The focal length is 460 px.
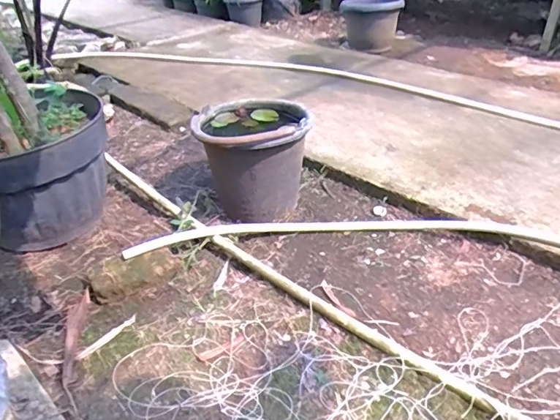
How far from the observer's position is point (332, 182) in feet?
4.227

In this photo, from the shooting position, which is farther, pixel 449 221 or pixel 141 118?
pixel 141 118

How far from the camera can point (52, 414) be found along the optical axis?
699 millimetres

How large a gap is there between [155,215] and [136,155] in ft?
1.185

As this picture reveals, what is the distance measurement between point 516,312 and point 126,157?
115.9cm

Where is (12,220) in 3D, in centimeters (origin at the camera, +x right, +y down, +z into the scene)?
(-57.5, 2.3, 99.3)

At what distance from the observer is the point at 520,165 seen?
4.220 ft

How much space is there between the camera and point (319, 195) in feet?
4.118

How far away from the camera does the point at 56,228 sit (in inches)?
41.44

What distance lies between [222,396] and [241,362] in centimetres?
7.0

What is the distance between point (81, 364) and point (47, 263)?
1.023 ft

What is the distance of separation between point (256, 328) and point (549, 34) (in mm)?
2270

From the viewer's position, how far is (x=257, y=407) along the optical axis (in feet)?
2.374

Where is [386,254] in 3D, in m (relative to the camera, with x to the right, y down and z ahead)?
(0.238, 0.099, 1.033)

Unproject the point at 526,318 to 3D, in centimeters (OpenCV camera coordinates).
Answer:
(45.6, 20.1, 85.6)

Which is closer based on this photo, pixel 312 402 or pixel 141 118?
pixel 312 402

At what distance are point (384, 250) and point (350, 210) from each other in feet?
0.587

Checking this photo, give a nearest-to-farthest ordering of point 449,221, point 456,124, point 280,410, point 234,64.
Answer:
point 280,410 < point 449,221 < point 456,124 < point 234,64

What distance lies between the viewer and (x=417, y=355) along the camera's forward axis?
2.599 feet

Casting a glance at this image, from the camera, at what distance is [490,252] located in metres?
1.017

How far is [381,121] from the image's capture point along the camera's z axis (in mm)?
1569

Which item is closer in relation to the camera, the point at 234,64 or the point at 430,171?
the point at 430,171

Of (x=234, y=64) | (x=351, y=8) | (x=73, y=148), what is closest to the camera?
(x=73, y=148)
